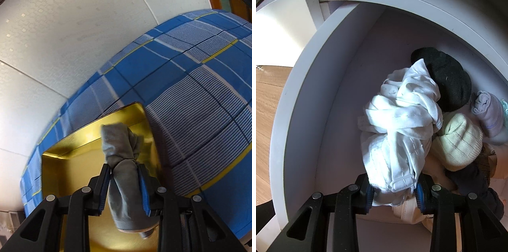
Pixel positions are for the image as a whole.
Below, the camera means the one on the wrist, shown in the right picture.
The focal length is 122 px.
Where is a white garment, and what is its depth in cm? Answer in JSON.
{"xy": [401, 128], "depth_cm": 9.0}
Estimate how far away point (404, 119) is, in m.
0.090
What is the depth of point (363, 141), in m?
0.107
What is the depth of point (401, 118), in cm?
9.0
